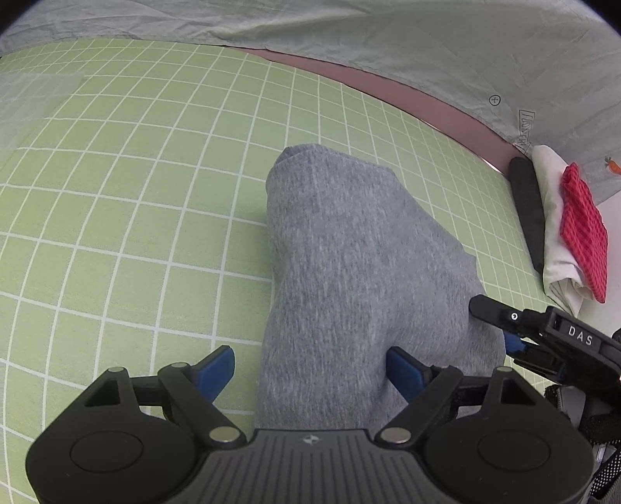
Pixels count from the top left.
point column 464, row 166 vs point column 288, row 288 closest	point column 288, row 288
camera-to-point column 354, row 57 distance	34.8cm
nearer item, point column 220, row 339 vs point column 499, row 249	point column 220, row 339
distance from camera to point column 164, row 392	8.0cm
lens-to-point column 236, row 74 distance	29.3cm
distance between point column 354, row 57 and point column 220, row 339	44.3cm
